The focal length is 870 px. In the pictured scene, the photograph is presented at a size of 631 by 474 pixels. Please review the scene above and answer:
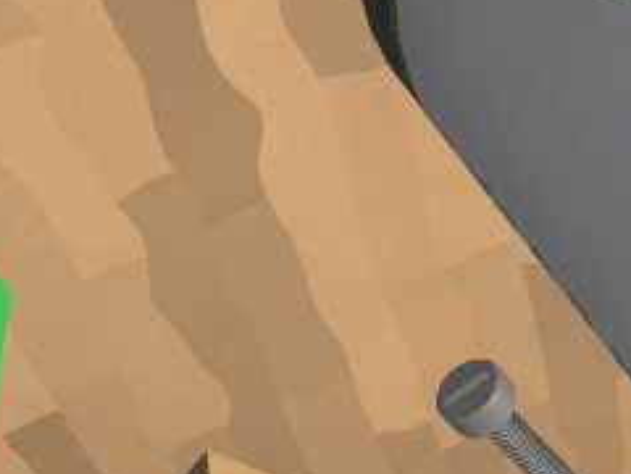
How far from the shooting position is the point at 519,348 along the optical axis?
0.14 metres

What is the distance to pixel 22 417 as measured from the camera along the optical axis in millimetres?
126

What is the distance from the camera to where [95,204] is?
111mm

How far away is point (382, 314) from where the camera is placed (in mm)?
129

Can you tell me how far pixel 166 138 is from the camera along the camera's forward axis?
10.9cm

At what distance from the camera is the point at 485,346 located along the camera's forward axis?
0.14 m

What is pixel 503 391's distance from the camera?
12.9cm

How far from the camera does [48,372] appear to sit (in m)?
0.12
